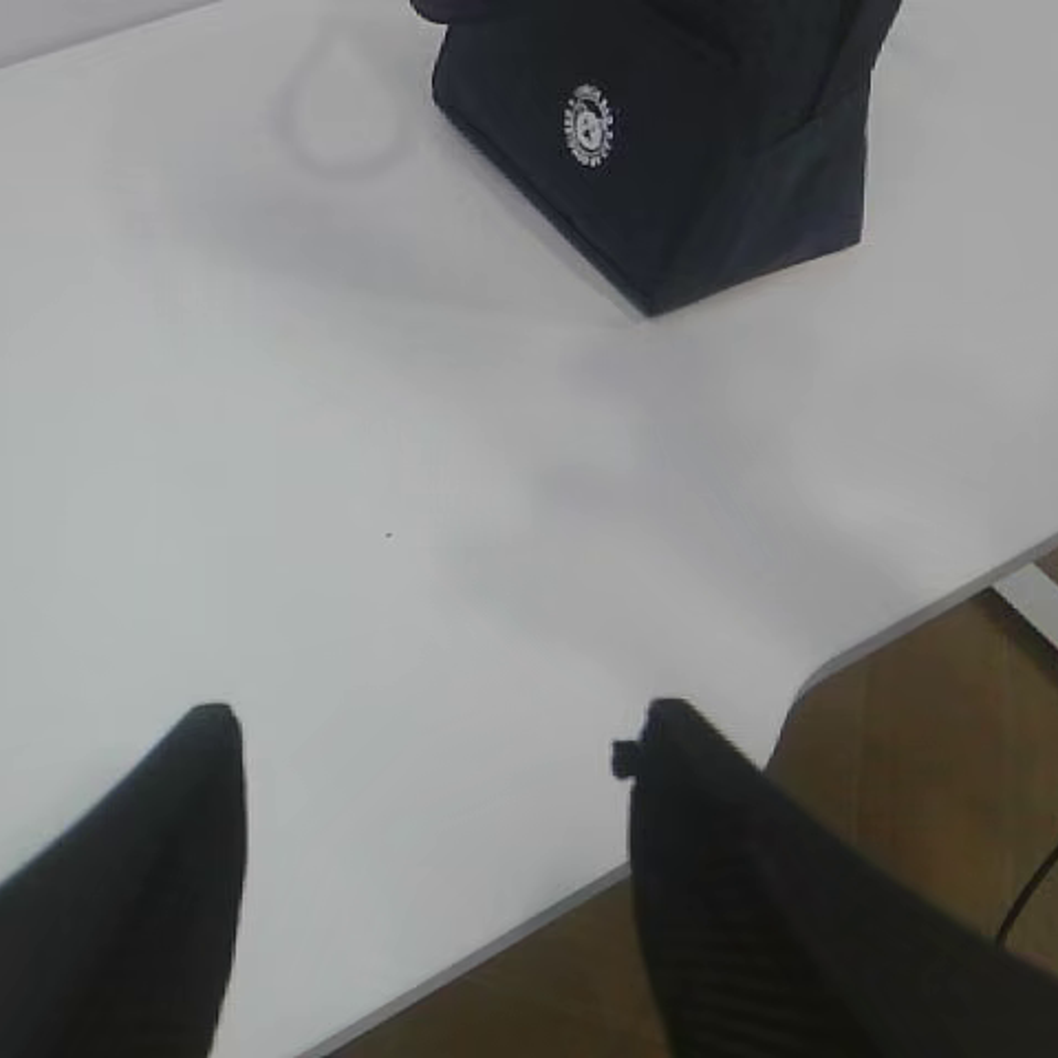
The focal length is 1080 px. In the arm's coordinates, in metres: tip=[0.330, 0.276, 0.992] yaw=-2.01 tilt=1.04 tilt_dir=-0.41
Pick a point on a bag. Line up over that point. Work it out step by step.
Bag: pixel (682, 155)
Going straight down, the gripper lands: below the image
Error right in the image ≈ 0.098 m
Error up in the image ≈ 0.344 m
Image right, in the arm's axes = (cos(yaw), sin(yaw)) = (cos(-2.01), sin(-2.01)) = (-0.425, -0.905)
Image up, in the arm's axes = (-sin(yaw), cos(yaw)) = (0.905, -0.425)
Move = error right · image right + error up · image up = 0.098 · (-0.425, -0.905) + 0.344 · (0.905, -0.425) = (0.270, -0.235) m
Target = tip + move = (0.330, 0.276) + (0.270, -0.235) = (0.600, 0.041) m
Distance to move = √(0.270² + (-0.235)²) = 0.358 m
Lined up to begin with (within 0.02 m)? 0.358 ≥ 0.02, so no
